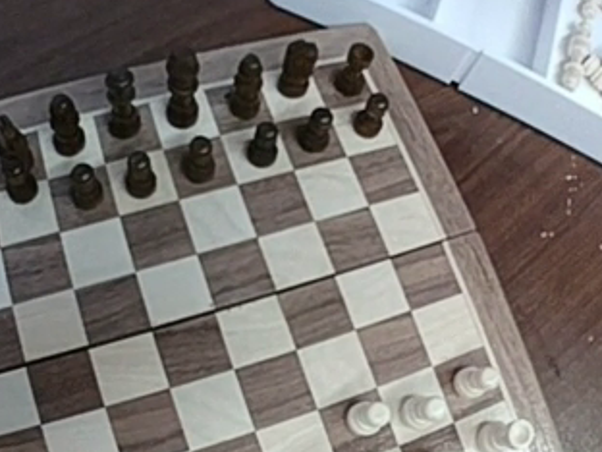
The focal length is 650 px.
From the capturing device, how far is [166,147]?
327 mm

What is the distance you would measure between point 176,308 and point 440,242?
14.0 cm

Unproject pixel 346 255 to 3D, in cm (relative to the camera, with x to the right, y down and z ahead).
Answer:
(2.2, 1.5, 32.2)

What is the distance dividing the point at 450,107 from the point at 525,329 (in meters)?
0.15

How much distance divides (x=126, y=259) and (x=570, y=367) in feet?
0.83

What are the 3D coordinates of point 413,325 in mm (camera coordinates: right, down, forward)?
(56, 49, 315)

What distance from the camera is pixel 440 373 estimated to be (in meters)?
0.31

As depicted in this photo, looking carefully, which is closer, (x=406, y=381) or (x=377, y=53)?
(x=406, y=381)

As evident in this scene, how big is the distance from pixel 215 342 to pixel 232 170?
0.09 m

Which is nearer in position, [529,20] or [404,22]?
[404,22]

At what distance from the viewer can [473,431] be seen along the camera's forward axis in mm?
301

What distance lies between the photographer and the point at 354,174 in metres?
0.34

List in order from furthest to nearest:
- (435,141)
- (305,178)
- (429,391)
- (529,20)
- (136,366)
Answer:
(529,20)
(435,141)
(305,178)
(429,391)
(136,366)

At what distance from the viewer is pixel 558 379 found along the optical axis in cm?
34.5

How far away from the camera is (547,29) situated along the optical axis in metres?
0.43

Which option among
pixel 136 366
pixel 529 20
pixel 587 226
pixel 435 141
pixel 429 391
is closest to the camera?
pixel 136 366

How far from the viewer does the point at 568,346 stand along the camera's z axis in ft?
1.16

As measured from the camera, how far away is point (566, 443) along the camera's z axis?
331mm

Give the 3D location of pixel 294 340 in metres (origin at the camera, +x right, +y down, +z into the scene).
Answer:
(-0.003, 0.054, 0.301)

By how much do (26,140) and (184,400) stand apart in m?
0.15

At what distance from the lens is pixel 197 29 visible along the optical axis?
0.39 meters

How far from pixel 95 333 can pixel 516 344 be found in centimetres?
20.9

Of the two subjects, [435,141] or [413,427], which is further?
[435,141]
